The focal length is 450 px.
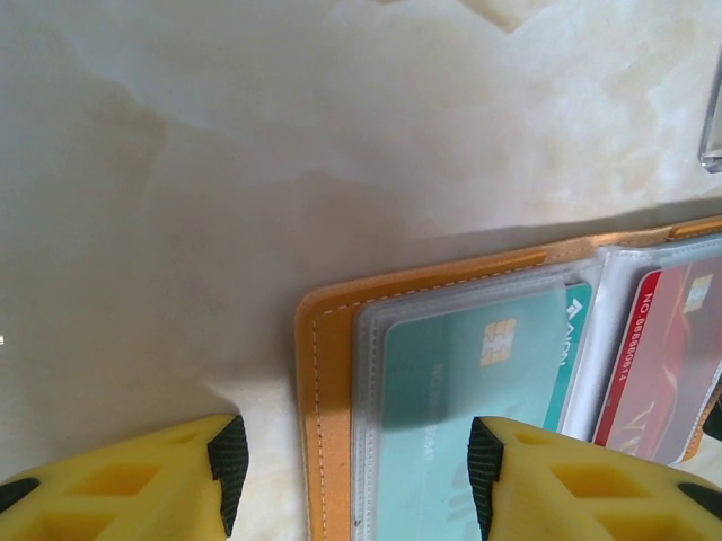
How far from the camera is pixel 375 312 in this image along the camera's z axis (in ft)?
0.282

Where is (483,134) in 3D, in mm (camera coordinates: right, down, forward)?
(26, -28, 88)

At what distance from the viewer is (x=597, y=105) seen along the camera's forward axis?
0.097 meters

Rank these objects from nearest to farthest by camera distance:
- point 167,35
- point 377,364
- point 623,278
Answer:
1. point 167,35
2. point 377,364
3. point 623,278

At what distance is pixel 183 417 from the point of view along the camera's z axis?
0.283ft

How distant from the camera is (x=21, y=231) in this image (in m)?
0.064

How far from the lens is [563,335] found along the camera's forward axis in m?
0.106

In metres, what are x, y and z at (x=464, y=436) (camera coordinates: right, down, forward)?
(0.027, 0.039, 0.106)

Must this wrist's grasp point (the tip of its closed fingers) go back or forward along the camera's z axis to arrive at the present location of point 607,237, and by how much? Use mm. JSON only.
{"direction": "forward", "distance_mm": 19}

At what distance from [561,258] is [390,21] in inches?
2.70

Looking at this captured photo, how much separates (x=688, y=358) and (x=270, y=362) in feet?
0.425

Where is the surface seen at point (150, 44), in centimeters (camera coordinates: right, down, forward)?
(-2.9, -3.2, 6.2)

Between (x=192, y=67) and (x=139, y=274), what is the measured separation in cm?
3.4

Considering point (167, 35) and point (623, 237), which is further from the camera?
point (623, 237)

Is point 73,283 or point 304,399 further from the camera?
point 304,399

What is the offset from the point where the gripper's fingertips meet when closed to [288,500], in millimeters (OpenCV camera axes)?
(-16, 20, 12)

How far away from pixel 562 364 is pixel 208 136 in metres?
0.096

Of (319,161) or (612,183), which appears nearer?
(319,161)

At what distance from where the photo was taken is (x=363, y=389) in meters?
0.092

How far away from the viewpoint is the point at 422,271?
92mm

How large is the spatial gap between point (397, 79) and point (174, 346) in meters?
0.062

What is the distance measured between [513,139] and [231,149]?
2.25 inches

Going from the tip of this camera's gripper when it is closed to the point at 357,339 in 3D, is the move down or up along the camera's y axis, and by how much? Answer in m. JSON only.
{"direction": "up", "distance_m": 0.021}

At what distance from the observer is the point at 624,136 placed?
0.340 feet

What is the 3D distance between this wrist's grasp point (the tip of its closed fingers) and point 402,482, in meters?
0.022

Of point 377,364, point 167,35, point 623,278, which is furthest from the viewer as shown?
point 623,278

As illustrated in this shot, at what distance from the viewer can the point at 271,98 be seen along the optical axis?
71mm
